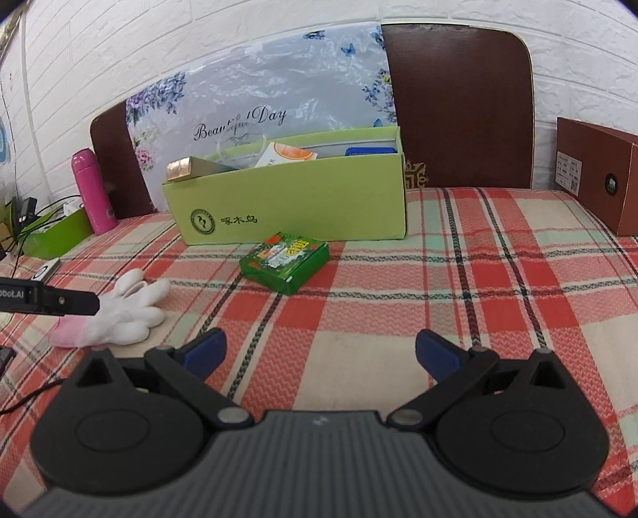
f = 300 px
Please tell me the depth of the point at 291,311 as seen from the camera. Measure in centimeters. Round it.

23 centimeters

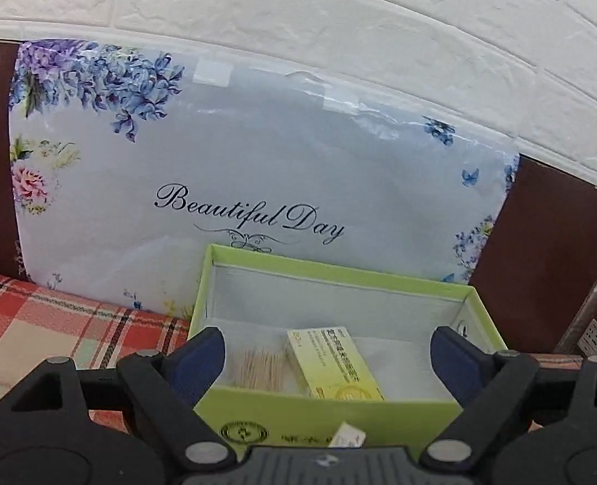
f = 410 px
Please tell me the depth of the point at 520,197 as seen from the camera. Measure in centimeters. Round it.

37 centimeters

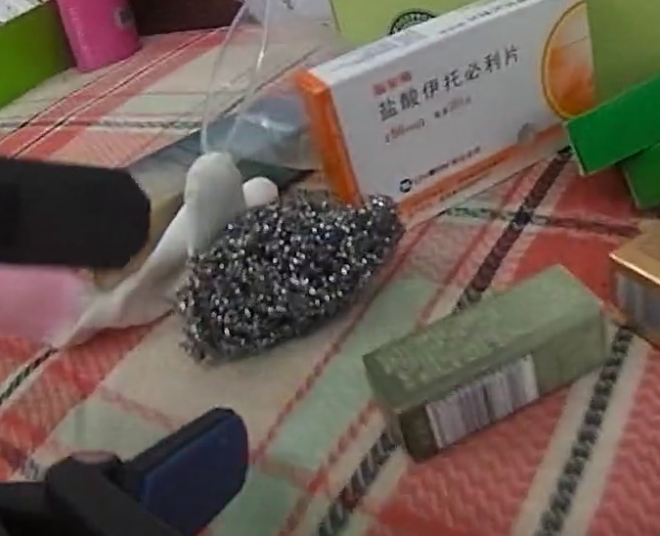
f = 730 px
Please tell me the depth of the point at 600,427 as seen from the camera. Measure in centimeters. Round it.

17 centimeters

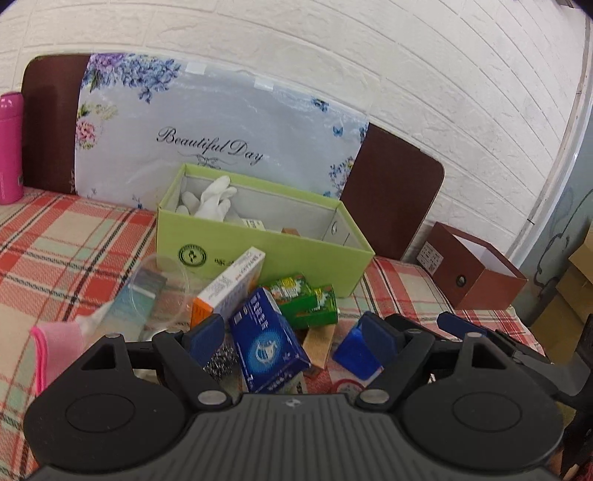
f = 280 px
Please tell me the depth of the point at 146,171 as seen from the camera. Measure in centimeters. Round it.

40 centimeters

